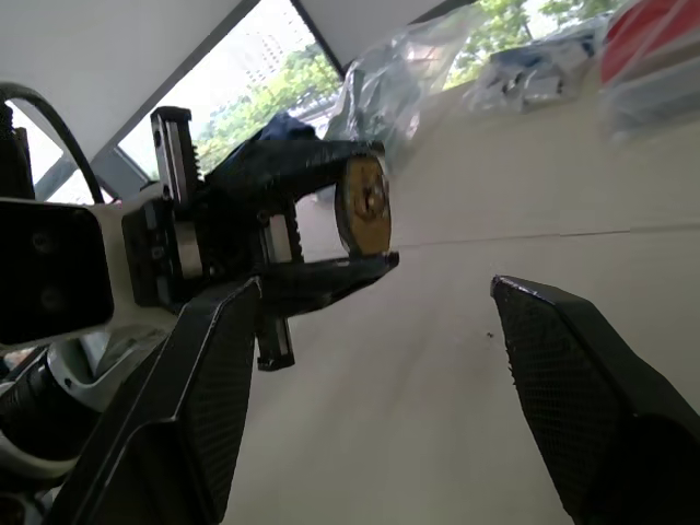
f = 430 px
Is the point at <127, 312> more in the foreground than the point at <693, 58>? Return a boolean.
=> True
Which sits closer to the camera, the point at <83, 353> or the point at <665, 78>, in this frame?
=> The point at <83, 353>, I think.
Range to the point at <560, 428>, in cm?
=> About 7.3 cm.
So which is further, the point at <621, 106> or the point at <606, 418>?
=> That would be the point at <621, 106>.
